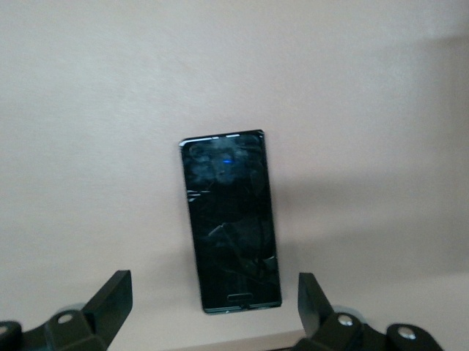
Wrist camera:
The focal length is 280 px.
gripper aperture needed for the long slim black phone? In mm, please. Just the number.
70
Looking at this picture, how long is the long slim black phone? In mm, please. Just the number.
158
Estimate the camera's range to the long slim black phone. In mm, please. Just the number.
240
